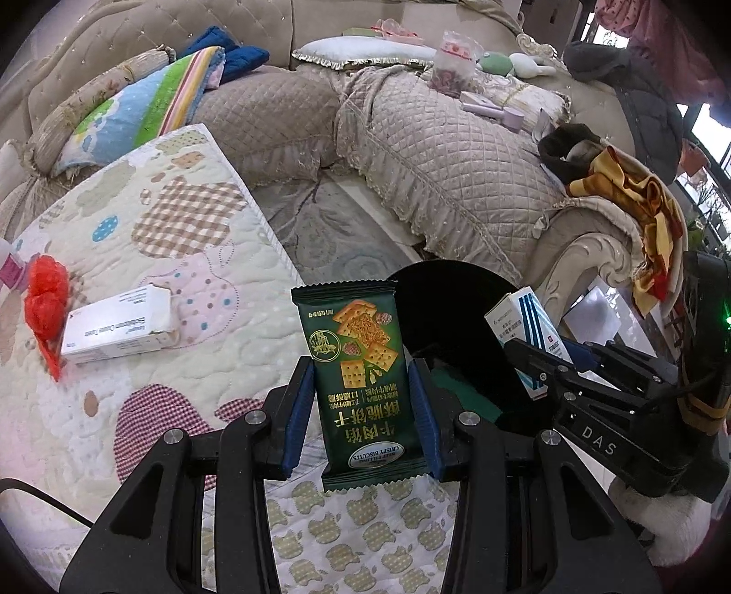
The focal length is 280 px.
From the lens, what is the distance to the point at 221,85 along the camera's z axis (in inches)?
27.90

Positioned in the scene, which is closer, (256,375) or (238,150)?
(256,375)

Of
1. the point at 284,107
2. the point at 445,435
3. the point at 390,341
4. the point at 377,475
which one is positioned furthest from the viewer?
the point at 284,107

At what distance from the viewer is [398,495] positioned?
13.9cm

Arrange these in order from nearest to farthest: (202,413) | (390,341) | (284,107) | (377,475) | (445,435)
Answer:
1. (445,435)
2. (377,475)
3. (390,341)
4. (202,413)
5. (284,107)

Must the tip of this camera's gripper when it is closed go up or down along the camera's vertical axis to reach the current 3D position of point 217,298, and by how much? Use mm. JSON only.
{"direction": "up", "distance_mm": 35}

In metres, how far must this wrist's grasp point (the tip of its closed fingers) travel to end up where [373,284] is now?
0.04

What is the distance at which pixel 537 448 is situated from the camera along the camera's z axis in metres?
0.06

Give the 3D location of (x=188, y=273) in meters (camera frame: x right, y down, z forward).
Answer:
(-0.144, -0.021, 0.202)

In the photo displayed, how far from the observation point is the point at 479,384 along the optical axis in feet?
1.05

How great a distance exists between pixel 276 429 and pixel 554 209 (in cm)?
61.4

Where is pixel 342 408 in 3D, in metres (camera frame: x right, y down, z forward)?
(-0.008, 0.045, 0.109)

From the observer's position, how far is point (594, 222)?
0.40 m

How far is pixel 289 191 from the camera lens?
996 mm

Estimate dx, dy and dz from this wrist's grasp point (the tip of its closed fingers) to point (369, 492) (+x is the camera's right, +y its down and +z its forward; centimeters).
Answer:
(0.5, 8.0, 0.8)

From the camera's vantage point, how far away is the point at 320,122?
0.89 m

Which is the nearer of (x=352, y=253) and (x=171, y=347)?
(x=171, y=347)

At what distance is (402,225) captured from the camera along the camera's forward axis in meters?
0.95

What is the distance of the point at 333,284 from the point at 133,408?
17.3cm

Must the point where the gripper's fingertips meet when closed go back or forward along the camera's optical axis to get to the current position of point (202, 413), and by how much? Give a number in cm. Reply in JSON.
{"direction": "forward", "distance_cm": 2.0}

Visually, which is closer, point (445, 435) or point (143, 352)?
point (445, 435)

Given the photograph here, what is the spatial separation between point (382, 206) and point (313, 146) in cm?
36.6

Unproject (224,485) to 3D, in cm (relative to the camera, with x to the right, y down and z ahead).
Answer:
(-3.3, 4.4, 5.0)

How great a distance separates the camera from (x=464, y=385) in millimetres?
316

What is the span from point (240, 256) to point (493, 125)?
2.693ft

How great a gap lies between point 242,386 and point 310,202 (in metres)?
0.92

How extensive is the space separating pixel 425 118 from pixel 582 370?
0.78 metres
